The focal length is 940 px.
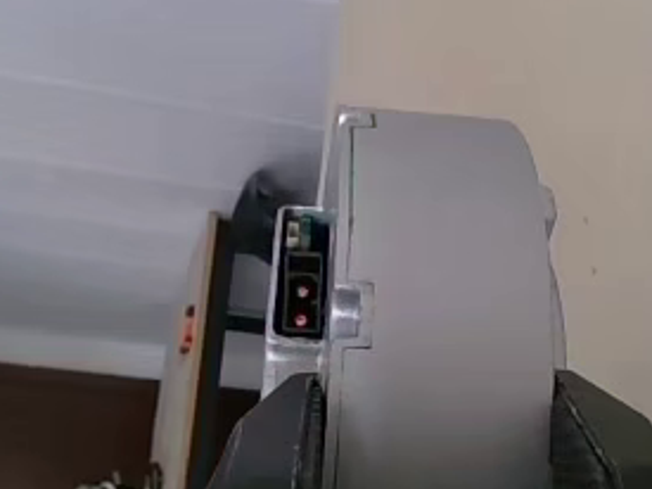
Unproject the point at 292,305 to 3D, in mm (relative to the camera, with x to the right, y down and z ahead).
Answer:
(-4, 7, 112)

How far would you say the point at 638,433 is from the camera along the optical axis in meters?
0.085

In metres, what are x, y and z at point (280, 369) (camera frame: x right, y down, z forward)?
(-0.005, 0.015, 0.109)

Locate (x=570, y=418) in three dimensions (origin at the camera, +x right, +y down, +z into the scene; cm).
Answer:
(2.3, 1.7, 8.9)

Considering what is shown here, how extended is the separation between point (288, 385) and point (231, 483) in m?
0.017

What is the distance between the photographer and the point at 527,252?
0.101 meters

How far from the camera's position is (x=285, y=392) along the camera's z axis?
0.298 ft

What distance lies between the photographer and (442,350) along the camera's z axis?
93 millimetres

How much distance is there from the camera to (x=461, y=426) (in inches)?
3.63

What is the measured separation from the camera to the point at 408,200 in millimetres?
104

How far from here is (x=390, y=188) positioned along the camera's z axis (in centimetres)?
10.5

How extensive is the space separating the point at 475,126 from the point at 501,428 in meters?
0.041

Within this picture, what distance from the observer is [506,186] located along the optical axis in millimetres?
107

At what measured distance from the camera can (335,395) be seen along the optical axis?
93mm
